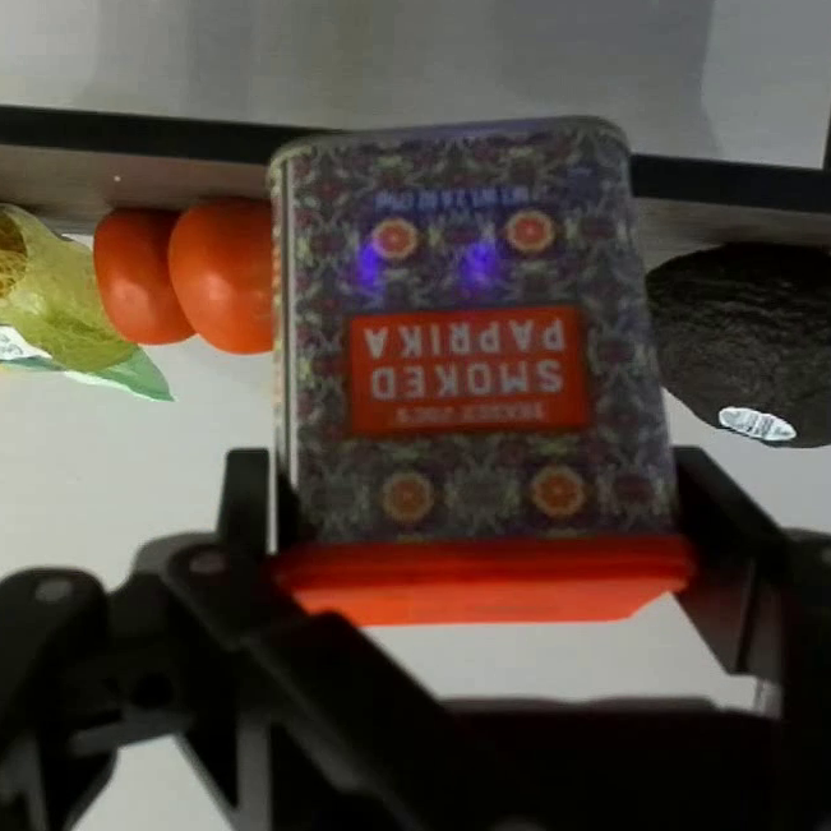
- Looking at the picture, what's the actual width of the boxy Smoked Paprika tin?
- Looks like 0.058m.
- Quick one: depth of the boxy Smoked Paprika tin?
- The camera is 0.141m from the boxy Smoked Paprika tin.
- Give me the longest visible dimension of the boxy Smoked Paprika tin.
- Around 0.082m, longest side.
